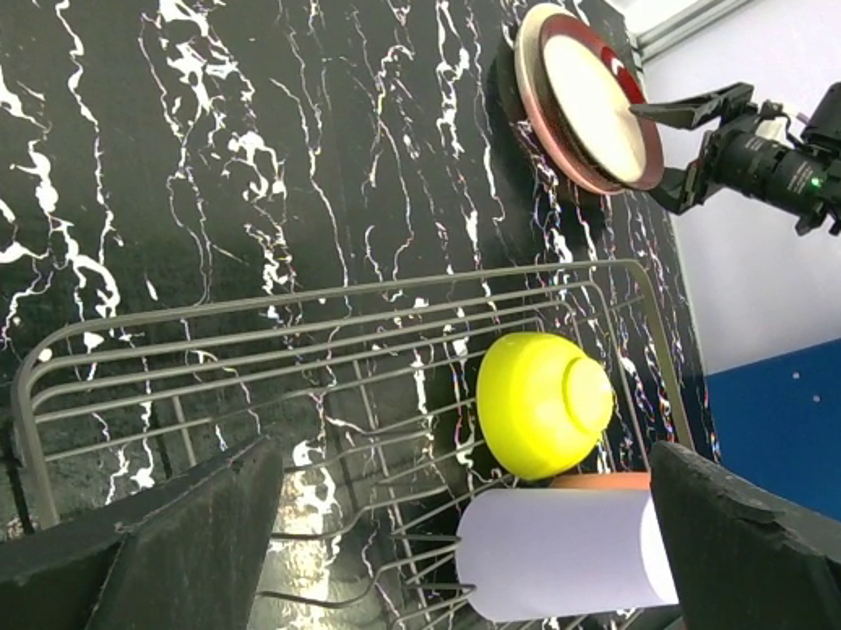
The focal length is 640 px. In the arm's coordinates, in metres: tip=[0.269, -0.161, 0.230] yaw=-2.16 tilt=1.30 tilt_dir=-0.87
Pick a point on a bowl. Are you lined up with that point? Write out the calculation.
Bowl: pixel (544, 396)
Where the gripper would land, going straight down: (136, 511)
Gap right in the picture: about 0.220 m
Gap up in the picture: about 0.089 m
Picture right, in the arm's axes = (cos(yaw), sin(yaw)) = (cos(-2.16), sin(-2.16)) = (-0.556, -0.831)
Picture up, in the arm's axes = (-sin(yaw), cos(yaw)) = (0.831, -0.556)
Move = gap right * picture right + gap up * picture up = 0.220 * (-0.556, -0.831) + 0.089 * (0.831, -0.556) = (-0.048, -0.232) m
New position = tip + move = (0.269, -0.161) + (-0.048, -0.232) = (0.221, -0.393) m
Length of the move = sqrt((-0.048)^2 + (-0.232)^2) = 0.237 m
Lined up (within 0.02 m)? 0.237 >= 0.02, so no
